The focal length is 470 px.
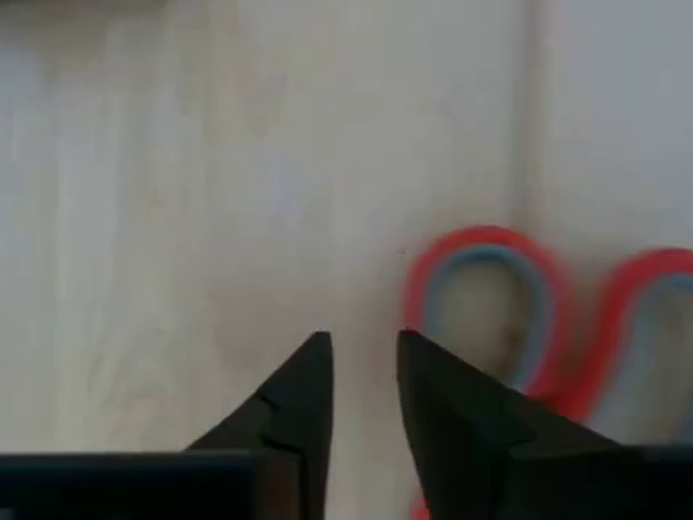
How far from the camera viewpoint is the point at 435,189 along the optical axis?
13.5 centimetres

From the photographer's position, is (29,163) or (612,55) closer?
(612,55)

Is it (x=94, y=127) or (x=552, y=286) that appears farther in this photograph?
(x=94, y=127)

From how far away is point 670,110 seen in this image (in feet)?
0.406

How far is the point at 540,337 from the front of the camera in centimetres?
12.8

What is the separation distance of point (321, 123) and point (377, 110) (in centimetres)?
1.7

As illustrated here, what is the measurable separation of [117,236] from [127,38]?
0.214 feet

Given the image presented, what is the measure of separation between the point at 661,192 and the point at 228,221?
12.0cm

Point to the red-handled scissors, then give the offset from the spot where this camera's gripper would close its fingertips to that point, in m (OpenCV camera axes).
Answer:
(605, 335), offset (0.064, 0.000, 0.016)

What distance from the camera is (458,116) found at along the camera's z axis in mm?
133

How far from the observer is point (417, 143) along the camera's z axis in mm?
135

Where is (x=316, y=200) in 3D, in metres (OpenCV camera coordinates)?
(-0.009, -0.018, 0.141)

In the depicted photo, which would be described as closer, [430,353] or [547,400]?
[430,353]

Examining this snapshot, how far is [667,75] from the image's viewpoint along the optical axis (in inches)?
4.86

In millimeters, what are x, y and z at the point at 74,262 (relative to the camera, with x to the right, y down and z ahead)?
(-95, 1, 156)

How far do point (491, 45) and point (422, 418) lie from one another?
0.101 metres

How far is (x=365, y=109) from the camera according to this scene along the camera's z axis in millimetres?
137

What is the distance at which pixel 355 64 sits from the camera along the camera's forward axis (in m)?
0.137
